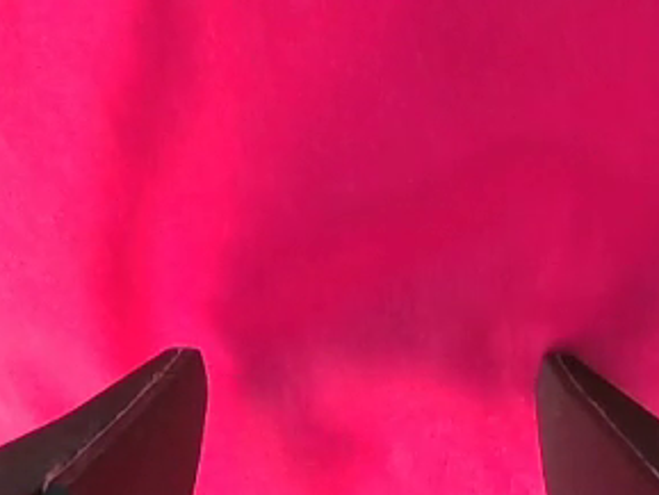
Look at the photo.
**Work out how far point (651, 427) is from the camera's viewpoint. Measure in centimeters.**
About 10.4 centimeters.

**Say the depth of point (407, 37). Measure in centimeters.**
About 12.8 centimeters.

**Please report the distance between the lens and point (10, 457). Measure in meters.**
About 0.097 meters.

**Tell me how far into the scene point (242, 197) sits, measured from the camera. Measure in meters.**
About 0.149 meters.

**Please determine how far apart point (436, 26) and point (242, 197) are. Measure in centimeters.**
About 4.4 centimeters.

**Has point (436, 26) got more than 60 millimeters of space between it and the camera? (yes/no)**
Yes.

